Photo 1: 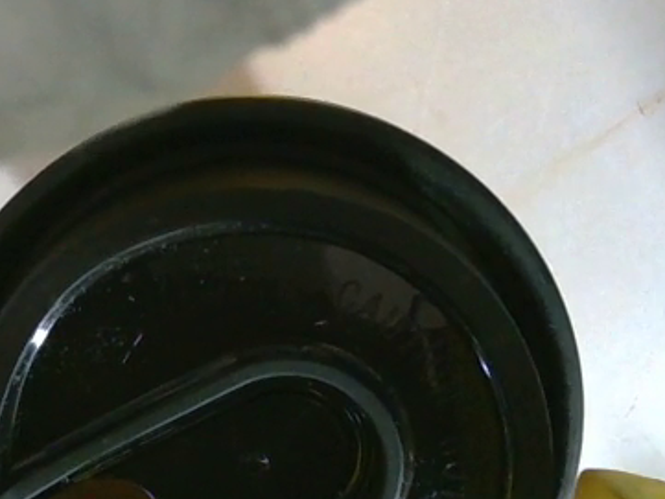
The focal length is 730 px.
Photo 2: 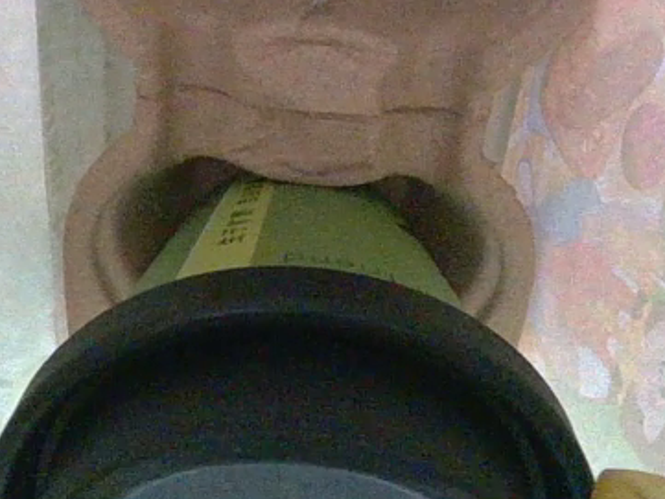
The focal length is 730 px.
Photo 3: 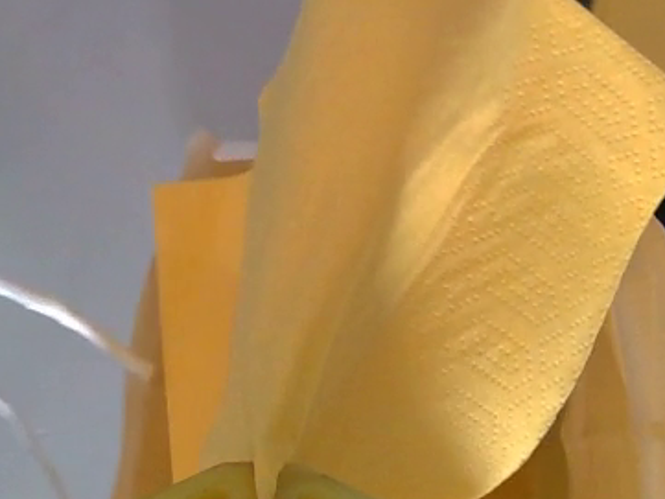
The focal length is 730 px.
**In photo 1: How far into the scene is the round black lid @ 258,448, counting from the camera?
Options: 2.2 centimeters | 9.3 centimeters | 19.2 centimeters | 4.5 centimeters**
9.3 centimeters

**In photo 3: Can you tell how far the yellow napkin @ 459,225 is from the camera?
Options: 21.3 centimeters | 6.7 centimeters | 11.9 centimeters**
11.9 centimeters

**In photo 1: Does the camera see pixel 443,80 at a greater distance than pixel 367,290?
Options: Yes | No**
Yes

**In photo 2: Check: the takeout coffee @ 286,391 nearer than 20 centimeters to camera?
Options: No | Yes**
Yes

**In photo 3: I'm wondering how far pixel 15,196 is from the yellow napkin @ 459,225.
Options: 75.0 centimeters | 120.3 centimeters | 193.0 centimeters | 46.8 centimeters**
46.8 centimeters

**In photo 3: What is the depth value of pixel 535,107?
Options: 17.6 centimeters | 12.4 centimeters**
12.4 centimeters

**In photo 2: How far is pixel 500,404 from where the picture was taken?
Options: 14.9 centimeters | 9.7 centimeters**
9.7 centimeters

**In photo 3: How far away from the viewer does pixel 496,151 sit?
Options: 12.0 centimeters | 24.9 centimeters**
12.0 centimeters

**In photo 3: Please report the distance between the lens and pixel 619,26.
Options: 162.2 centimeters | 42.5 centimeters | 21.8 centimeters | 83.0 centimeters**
42.5 centimeters

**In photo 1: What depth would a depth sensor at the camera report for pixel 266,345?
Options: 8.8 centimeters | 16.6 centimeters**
8.8 centimeters

